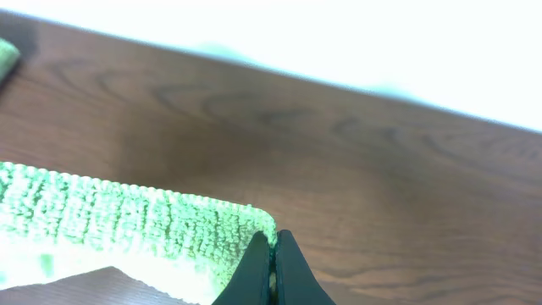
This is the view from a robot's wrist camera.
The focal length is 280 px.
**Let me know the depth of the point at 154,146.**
0.459 metres.

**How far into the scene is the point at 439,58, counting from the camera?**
0.440 metres.

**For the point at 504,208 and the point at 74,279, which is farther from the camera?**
The point at 504,208.

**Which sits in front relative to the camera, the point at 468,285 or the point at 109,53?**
The point at 468,285.

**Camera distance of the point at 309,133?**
0.490 metres.

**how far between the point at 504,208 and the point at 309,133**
0.356 metres.

